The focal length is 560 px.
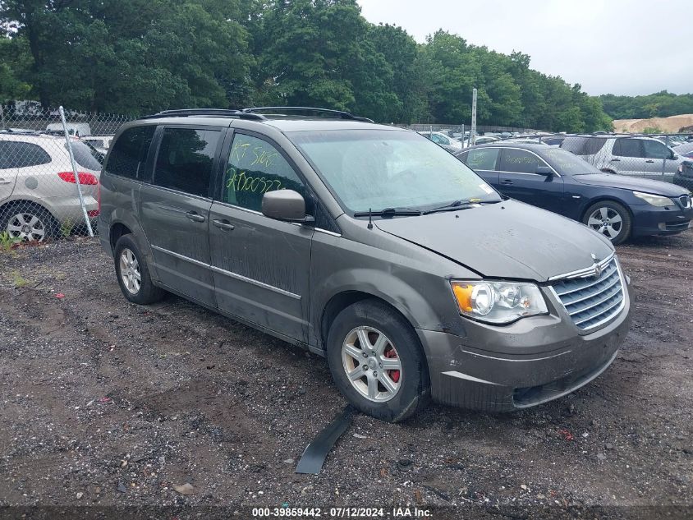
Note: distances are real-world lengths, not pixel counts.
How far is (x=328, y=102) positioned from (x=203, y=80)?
11.5 metres

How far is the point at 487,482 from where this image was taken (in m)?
2.97

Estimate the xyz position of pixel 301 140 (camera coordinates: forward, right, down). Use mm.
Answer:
(4015, -319, -849)

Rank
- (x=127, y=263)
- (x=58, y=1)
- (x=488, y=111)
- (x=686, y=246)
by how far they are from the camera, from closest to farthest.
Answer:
1. (x=127, y=263)
2. (x=686, y=246)
3. (x=58, y=1)
4. (x=488, y=111)

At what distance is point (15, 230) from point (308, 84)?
42.0 m

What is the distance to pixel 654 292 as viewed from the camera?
20.6ft

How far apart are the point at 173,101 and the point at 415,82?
112ft

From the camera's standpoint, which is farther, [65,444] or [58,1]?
[58,1]

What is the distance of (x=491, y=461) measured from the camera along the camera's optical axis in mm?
3161

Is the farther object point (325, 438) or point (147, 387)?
point (147, 387)

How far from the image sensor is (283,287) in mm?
3947

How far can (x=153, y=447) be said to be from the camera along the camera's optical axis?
3.30 m

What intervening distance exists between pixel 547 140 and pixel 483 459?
13892 millimetres

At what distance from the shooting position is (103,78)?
32.6 m

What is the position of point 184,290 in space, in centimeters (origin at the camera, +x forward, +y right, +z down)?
(495, -142, 27)

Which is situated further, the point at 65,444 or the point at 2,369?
the point at 2,369

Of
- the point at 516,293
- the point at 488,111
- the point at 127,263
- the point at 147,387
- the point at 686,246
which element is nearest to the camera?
the point at 516,293

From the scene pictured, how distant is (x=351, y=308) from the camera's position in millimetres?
3479

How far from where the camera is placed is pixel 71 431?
11.4 ft

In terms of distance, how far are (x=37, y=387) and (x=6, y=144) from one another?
17.4ft

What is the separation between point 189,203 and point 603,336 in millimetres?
3226

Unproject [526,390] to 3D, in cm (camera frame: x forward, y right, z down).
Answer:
(312, 100, 72)

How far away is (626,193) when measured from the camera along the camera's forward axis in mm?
8550
